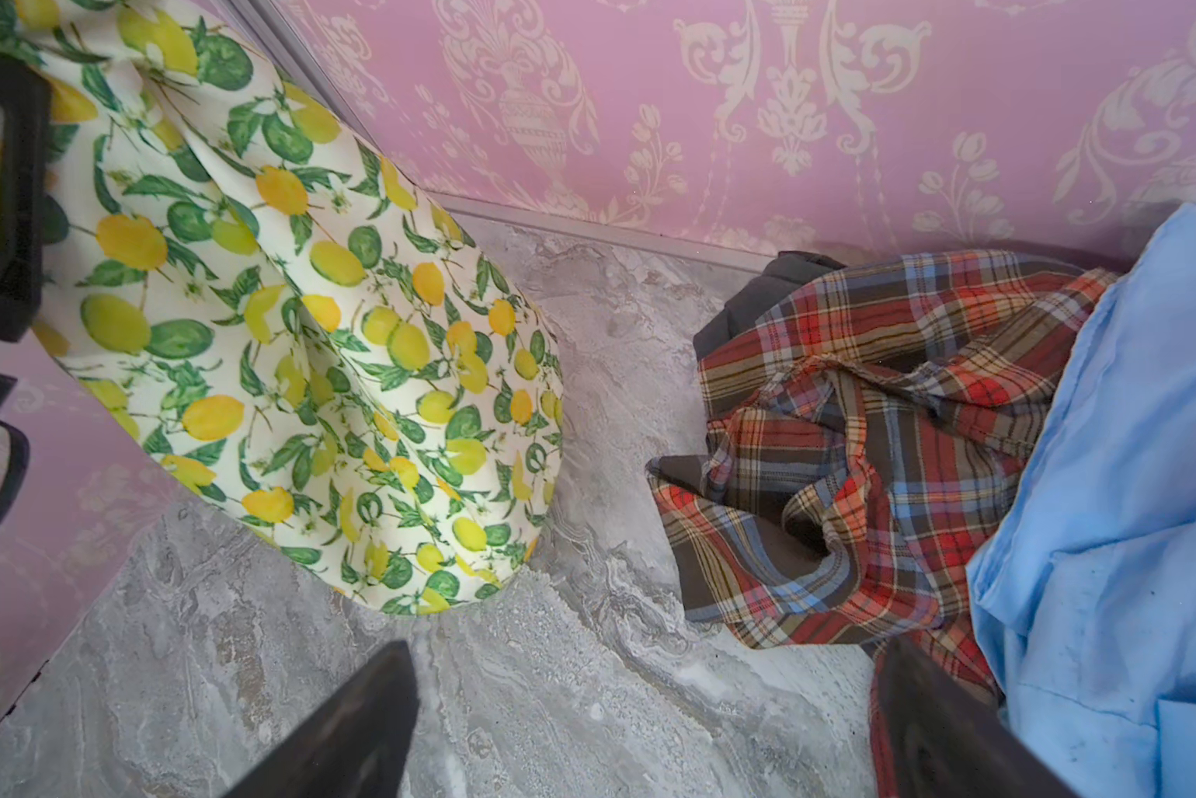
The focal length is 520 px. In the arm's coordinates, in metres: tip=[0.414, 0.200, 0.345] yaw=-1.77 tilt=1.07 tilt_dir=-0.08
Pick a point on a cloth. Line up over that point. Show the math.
Cloth: pixel (278, 311)
Where the gripper would land: (745, 720)
Offset right in the picture ≈ -0.202 m
Offset up in the picture ≈ 0.163 m
Picture right, in the arm's axes = (cos(yaw), sin(yaw)) = (cos(-1.77), sin(-1.77)) = (-0.198, -0.980)
Picture up, in the arm's axes = (-sin(yaw), cos(yaw)) = (0.980, -0.198)
Move = offset right × picture right + offset up × picture up = -0.202 × (-0.198, -0.980) + 0.163 × (0.980, -0.198) = (0.200, 0.166) m
Goal = tip + move = (0.414, 0.200) + (0.200, 0.166) = (0.614, 0.366) m
Length of the move = √(0.200² + 0.166²) = 0.260 m
Lined up before moving (within 0.02 m)? 0.260 ≥ 0.02, so no
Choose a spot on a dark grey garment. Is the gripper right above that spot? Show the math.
Dark grey garment: pixel (790, 270)
Where the gripper would land: (745, 720)
Offset right in the picture ≈ 0.077 m
Offset up in the picture ≈ 0.282 m
Picture right, in the arm's axes = (cos(yaw), sin(yaw)) = (cos(-1.77), sin(-1.77)) = (-0.198, -0.980)
Picture up, in the arm's axes = (-sin(yaw), cos(yaw)) = (0.980, -0.198)
Move = offset right × picture right + offset up × picture up = 0.077 × (-0.198, -0.980) + 0.282 × (0.980, -0.198) = (0.261, -0.131) m
Goal = tip + move = (0.414, 0.200) + (0.261, -0.131) = (0.675, 0.069) m
Length of the move = √(0.261² + (-0.131)²) = 0.292 m
Lined up (within 0.02 m)? 0.292 ≥ 0.02, so no
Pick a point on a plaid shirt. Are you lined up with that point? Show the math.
Plaid shirt: pixel (879, 399)
Where the gripper would land: (745, 720)
Offset right in the picture ≈ 0.107 m
Offset up in the picture ≈ 0.149 m
Picture right, in the arm's axes = (cos(yaw), sin(yaw)) = (cos(-1.77), sin(-1.77)) = (-0.198, -0.980)
Picture up, in the arm's axes = (-sin(yaw), cos(yaw)) = (0.980, -0.198)
Move = offset right × picture right + offset up × picture up = 0.107 × (-0.198, -0.980) + 0.149 × (0.980, -0.198) = (0.125, -0.134) m
Goal = tip + move = (0.414, 0.200) + (0.125, -0.134) = (0.539, 0.066) m
Length of the move = √(0.125² + (-0.134)²) = 0.183 m
Lined up (within 0.02 m)? 0.183 ≥ 0.02, so no
